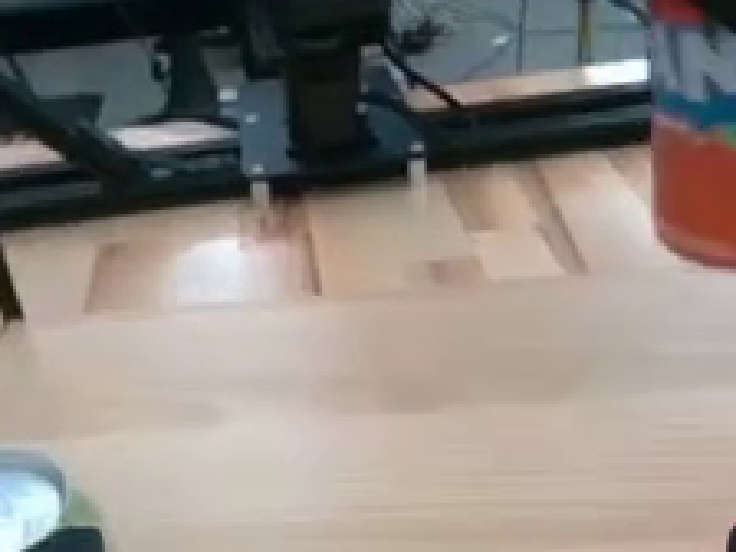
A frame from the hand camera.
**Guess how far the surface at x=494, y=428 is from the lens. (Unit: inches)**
15.7 in

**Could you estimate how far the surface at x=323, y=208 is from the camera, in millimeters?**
703 mm

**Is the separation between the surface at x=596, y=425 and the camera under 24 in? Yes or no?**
yes

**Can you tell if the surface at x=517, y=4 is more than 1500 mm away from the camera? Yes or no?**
yes

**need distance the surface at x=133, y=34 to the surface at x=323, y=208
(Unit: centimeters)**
51.0 cm

